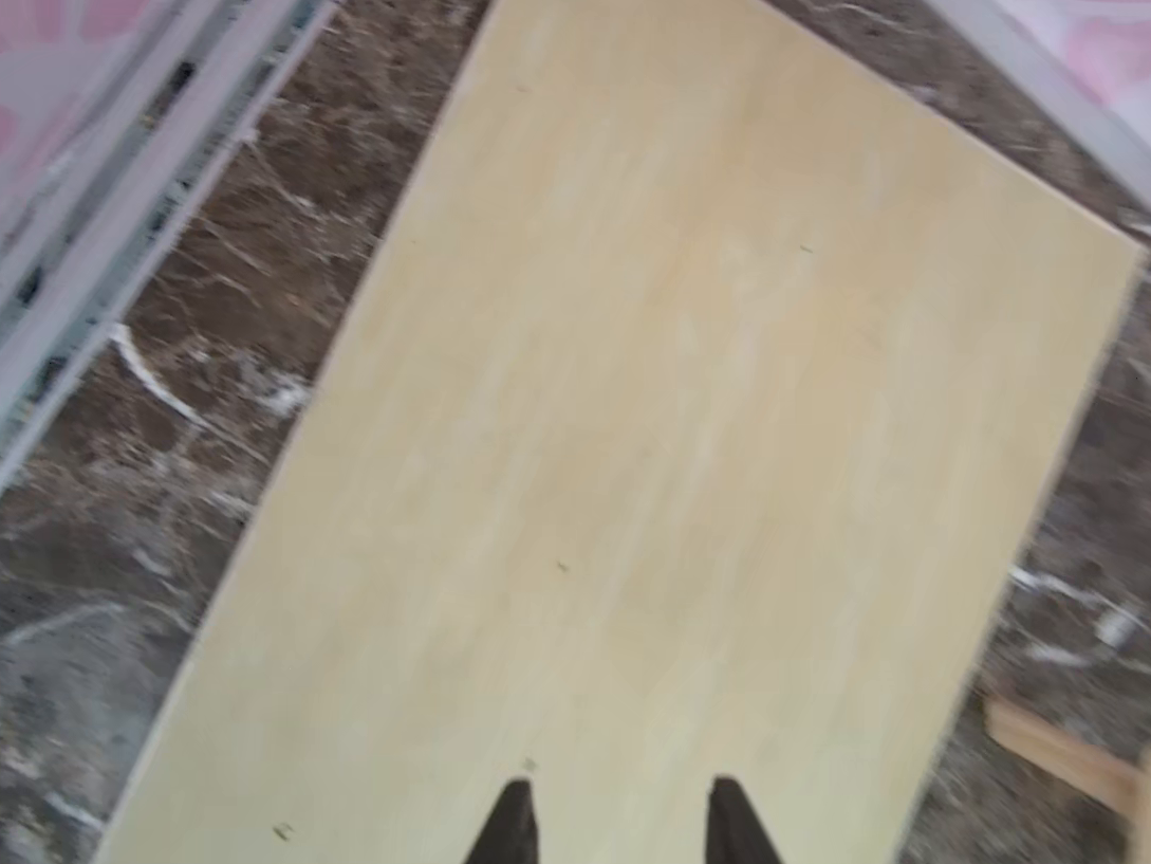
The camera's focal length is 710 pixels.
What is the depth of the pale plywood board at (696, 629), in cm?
30.1
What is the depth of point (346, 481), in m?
0.272
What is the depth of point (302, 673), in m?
0.271
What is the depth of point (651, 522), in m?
0.290
